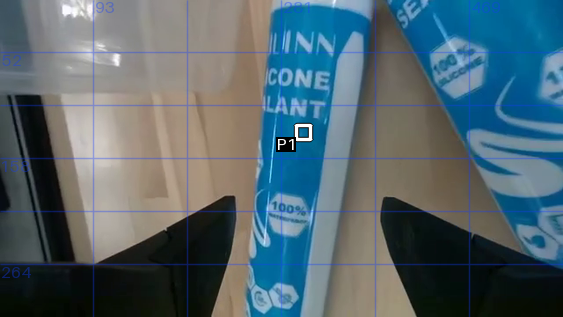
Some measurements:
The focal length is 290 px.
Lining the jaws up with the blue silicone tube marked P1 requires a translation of 0 in to the left and 1 in up.
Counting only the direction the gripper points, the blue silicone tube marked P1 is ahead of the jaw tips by 1 in.
